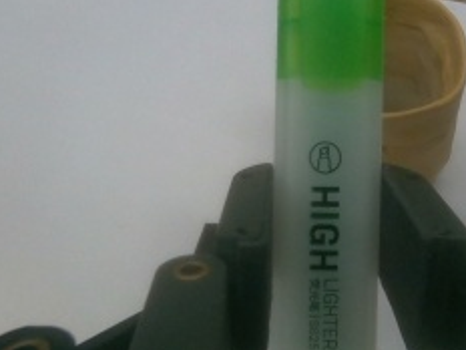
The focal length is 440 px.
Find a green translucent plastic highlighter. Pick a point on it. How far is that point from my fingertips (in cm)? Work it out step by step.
Where the fingertips would meet: pixel (319, 194), depth: about 11.2 cm
Green translucent plastic highlighter: pixel (328, 155), depth: about 8.4 cm
Ahead = object depth - fingertip depth = 8.4 - 11.2 = -2.8 cm
Right of the fingertips: about 0.0 cm
Down from the fingertips: about -0.9 cm
Distance = sqrt(ahead^2 + right^2 + down^2) = sqrt((-2.8)^2 + 0.0^2 + (-0.9)^2) = 2.9 cm
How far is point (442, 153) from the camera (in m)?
0.193
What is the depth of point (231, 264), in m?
0.070
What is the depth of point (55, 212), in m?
0.250
